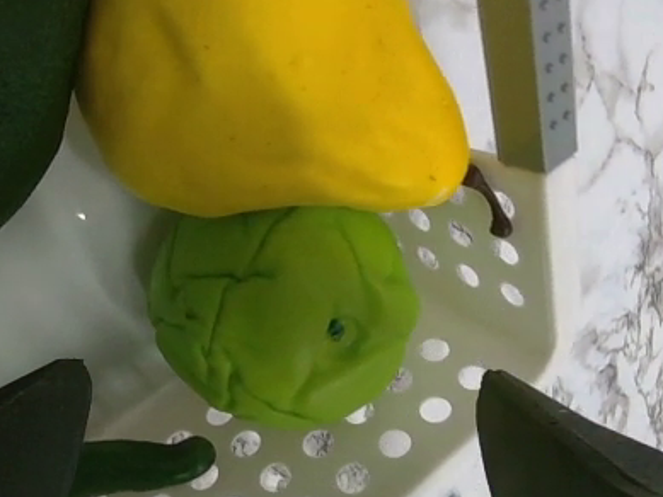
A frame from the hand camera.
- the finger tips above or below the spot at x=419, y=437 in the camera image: above
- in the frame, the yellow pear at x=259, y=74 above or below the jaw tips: above
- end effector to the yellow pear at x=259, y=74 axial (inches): 0.9
